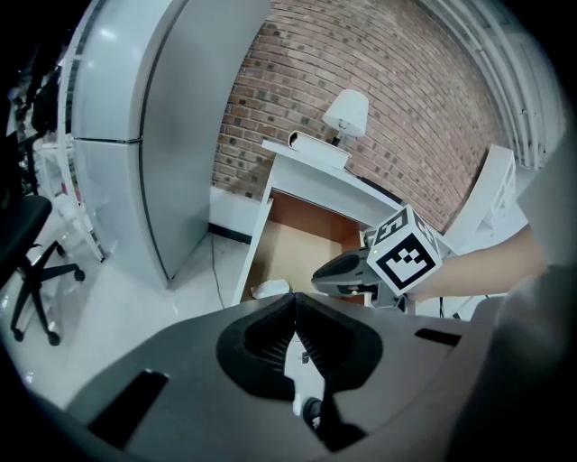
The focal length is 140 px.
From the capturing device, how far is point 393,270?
129 mm

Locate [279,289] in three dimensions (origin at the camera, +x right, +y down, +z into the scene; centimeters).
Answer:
(-2.9, 14.3, 30.9)

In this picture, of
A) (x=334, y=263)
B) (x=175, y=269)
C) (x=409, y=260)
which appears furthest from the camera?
(x=175, y=269)

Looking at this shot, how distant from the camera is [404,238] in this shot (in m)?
0.12

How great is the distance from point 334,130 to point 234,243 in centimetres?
99.3

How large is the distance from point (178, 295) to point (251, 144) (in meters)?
0.91

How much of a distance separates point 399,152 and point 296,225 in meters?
0.89

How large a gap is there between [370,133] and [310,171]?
0.72 m

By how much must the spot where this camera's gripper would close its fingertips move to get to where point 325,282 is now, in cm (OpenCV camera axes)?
(4.6, 3.2, 9.4)

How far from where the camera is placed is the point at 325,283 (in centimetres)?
20.3

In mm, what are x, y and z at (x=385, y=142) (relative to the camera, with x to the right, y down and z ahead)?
(587, -544, 660)

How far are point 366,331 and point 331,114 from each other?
707 millimetres

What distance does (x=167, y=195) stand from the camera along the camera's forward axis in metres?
0.40

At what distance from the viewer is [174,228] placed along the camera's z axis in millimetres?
514

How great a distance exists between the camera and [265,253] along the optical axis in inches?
14.38

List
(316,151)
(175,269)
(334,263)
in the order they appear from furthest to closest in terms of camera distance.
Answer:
(175,269) → (316,151) → (334,263)

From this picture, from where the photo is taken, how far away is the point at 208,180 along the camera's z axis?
70.9 cm

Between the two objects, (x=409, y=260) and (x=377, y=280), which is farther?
(x=377, y=280)

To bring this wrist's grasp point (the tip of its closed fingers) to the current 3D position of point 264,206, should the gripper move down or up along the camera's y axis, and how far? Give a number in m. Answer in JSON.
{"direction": "up", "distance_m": 0.110}

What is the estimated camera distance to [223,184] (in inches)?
32.35

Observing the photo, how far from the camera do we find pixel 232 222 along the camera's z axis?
941mm

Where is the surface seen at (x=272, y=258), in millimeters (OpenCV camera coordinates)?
(-50, 79, 363)

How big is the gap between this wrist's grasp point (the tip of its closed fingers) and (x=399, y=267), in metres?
0.11

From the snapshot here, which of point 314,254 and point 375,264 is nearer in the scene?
point 375,264

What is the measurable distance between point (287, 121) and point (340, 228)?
65.2 cm

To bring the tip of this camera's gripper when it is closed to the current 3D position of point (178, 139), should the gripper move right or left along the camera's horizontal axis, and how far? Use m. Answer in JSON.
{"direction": "left", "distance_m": 0.406}

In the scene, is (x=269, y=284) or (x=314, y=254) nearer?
(x=269, y=284)
